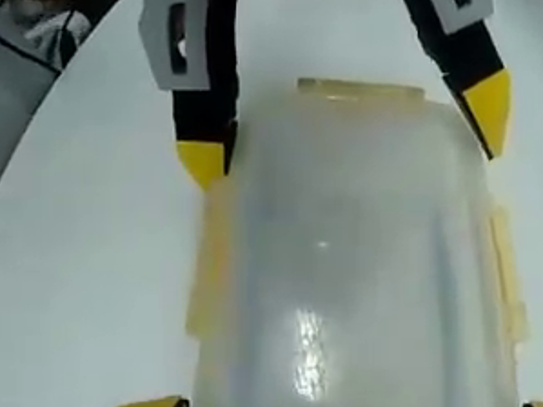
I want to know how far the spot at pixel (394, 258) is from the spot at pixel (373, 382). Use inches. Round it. 2 in
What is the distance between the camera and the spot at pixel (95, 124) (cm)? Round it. 28 cm
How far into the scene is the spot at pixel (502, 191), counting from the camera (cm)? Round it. 22 cm
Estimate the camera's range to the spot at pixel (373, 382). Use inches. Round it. 6 in
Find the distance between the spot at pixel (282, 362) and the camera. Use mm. 158 mm
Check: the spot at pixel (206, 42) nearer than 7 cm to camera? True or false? false
